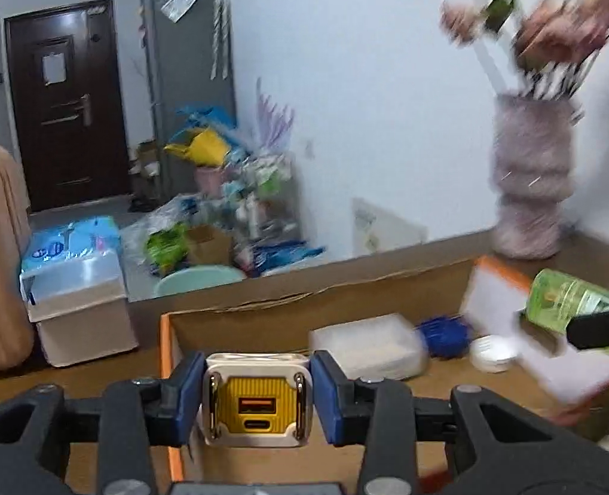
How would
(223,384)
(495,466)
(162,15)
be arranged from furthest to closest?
1. (162,15)
2. (223,384)
3. (495,466)

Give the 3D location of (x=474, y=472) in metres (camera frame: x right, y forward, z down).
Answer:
(0.029, 0.063, 0.036)

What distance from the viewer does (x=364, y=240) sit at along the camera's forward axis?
1577 mm

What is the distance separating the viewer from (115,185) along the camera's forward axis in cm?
439.5

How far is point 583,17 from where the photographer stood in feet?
1.392

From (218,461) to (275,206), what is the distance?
188.9cm

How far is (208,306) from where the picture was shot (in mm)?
531

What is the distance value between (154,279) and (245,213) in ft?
2.364

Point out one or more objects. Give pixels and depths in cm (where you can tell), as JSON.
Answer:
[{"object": "open cardboard box", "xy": [262, 310], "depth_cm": 39.5}, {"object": "bottle", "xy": [566, 304]}]

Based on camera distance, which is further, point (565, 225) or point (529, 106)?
point (565, 225)

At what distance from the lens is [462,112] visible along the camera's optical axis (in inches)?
40.31

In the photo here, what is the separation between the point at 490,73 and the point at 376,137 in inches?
21.80

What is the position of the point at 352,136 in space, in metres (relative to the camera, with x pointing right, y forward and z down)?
(0.175, 1.563, -0.396)

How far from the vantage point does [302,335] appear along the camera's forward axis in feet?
1.350

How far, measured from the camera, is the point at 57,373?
393mm

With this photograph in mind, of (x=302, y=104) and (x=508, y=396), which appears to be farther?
(x=302, y=104)

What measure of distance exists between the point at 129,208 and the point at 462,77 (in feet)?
11.467

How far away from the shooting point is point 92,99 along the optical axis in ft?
13.145
